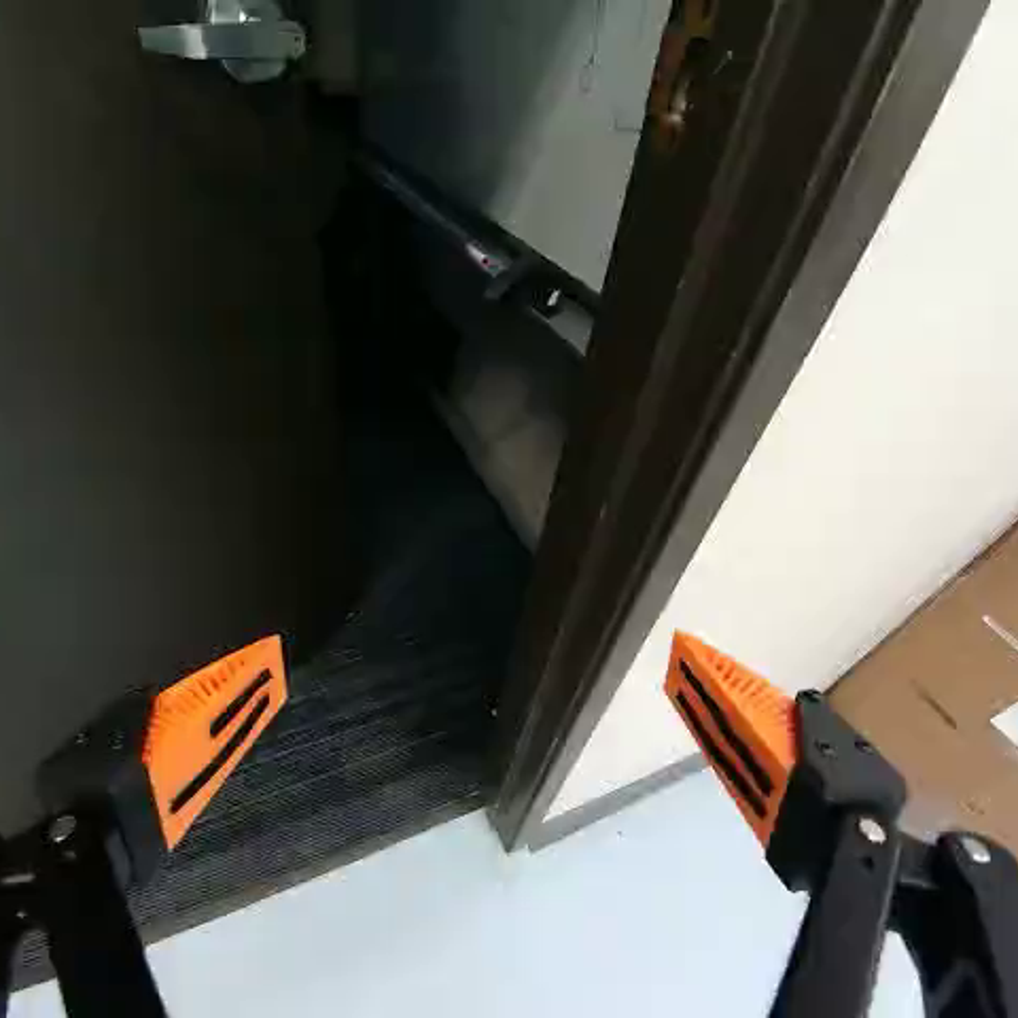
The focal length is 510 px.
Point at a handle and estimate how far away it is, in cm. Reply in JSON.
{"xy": [240, 37], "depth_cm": 44.1}
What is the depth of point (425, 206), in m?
1.306
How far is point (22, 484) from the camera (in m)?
0.531
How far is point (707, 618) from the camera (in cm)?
48.4
